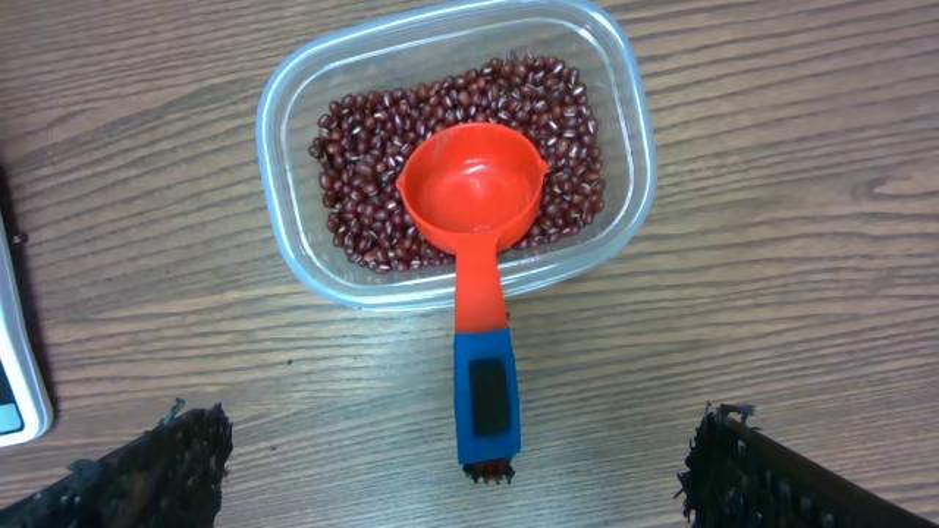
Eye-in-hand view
How far in the gripper's pointing direction does the bowl at 415,46 lie beyond the fingertips (centimetres)? No need to be exact. Leave out the unit.

15

The gripper needs to line up with the bowl at 415,46; what side-to-side move does that take (centimetres)? No need to be exact. Leave out the unit. Use signs: + is left.

2

What is the depth gap between the gripper fingertips and the orange scoop at 471,178, along the approach direction only (centimetres)? No need to be exact. Leave out the unit.

16

Which way and how far, horizontally and vertically, to line the fingers up with the orange scoop at 471,178 (centimetres)? No need to be exact. Leave out the unit. Use signs: + is left and up.

0, 1

